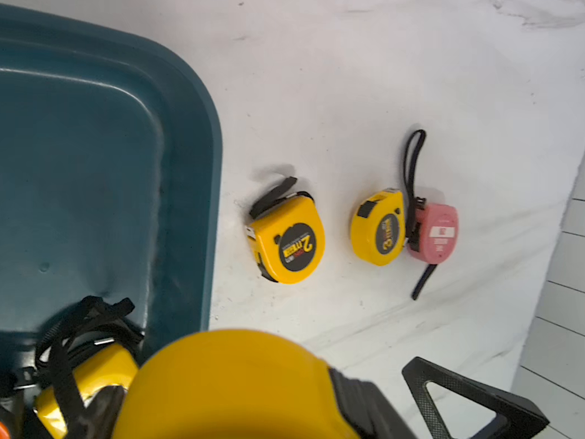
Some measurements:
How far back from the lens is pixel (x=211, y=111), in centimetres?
Approx. 18.2 cm

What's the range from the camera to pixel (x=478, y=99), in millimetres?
Approx. 445 mm

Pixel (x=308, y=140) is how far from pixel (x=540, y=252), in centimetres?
Approx. 47.4 cm

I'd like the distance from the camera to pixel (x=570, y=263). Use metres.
Approx. 0.716 m

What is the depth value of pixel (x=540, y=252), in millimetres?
Approx. 626 mm

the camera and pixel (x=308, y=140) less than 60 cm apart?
Yes

